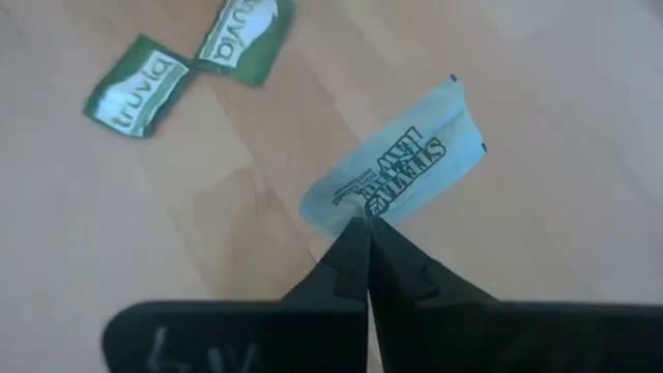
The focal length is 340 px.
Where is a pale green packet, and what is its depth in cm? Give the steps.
Position in the image: (137, 92)
Edges: (111, 128), (167, 50)
Span in the image = sqrt((167 - 111)^2 + (128 - 50)^2) = 96 px
Real span ≈ 5.0 cm
Distance from the camera = focal length * real span / span in the image = 340 * 5.0 / 96 = 17.7 cm
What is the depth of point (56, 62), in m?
0.179
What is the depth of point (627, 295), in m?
0.141
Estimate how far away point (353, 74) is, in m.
0.170
